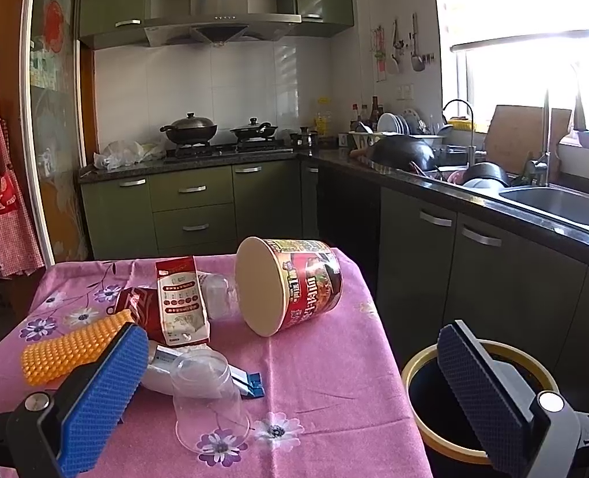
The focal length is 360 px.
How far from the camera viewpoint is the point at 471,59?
1368mm

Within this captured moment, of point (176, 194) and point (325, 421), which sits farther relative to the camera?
point (176, 194)

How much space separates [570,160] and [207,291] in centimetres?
120.1

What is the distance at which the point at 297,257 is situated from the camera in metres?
0.435

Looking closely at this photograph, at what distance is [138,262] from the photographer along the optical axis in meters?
0.648

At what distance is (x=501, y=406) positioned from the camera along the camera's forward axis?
0.072 metres

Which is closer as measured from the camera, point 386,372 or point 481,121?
point 386,372

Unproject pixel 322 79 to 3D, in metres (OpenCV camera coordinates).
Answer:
(0.206, -1.153, 2.383)

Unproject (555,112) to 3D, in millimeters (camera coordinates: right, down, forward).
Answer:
(898, -425, 915)

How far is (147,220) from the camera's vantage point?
183.8 centimetres

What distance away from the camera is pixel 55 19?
1.225 m

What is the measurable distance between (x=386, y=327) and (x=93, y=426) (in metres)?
1.323

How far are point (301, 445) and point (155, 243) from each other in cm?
178.7

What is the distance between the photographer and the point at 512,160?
1.106m

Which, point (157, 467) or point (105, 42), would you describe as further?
point (105, 42)

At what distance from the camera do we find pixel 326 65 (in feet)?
7.760

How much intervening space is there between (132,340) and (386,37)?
85.69 inches

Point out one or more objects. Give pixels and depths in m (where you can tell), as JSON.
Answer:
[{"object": "dark bin", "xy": [424, 403], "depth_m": 0.468}, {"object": "large instant-noodle tub", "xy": [291, 293], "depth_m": 0.414}, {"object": "clear plastic cup", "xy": [208, 397]}]
